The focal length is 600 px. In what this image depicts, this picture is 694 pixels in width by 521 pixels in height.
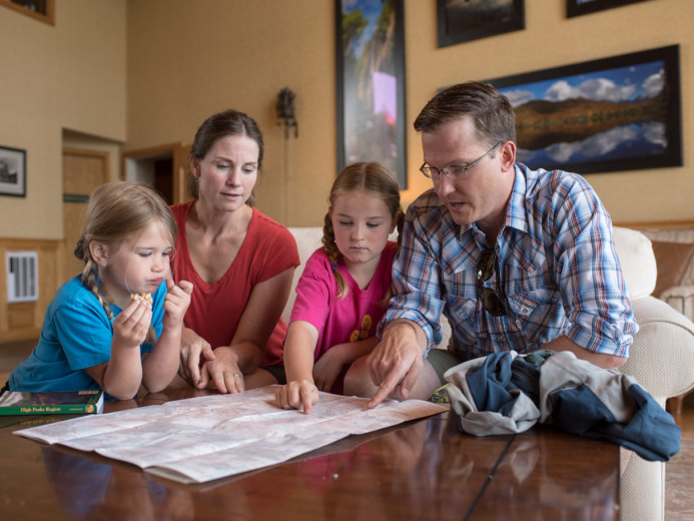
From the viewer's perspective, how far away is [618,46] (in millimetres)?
4610

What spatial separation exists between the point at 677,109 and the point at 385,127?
8.16 ft

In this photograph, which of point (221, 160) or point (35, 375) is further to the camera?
point (221, 160)

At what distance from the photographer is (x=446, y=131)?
54.5 inches

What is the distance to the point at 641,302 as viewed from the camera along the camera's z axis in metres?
1.69

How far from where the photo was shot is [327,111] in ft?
20.4

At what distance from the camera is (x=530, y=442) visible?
2.87 feet

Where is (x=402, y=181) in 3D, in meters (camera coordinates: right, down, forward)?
(0.52, -0.74, 5.69)

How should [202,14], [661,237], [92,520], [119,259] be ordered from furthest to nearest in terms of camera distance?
[202,14] → [661,237] → [119,259] → [92,520]

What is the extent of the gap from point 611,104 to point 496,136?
12.1ft

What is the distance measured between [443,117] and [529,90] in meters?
3.94

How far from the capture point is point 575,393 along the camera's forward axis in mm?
910

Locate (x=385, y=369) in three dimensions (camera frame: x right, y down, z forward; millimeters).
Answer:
(77, 221, 1219)

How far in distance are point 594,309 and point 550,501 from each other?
755 mm

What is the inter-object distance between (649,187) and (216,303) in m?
3.79

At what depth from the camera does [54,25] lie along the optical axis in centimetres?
689

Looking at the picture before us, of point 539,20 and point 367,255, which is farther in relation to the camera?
point 539,20

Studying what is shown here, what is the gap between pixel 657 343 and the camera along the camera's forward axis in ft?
4.81

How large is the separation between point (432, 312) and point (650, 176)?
369 centimetres

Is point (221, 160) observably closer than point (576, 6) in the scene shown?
Yes

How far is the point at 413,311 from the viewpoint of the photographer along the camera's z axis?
1.50 m

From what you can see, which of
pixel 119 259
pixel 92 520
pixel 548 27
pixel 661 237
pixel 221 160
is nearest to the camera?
pixel 92 520

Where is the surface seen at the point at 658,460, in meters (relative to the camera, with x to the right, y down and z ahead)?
(0.43, 0.28, 0.84)
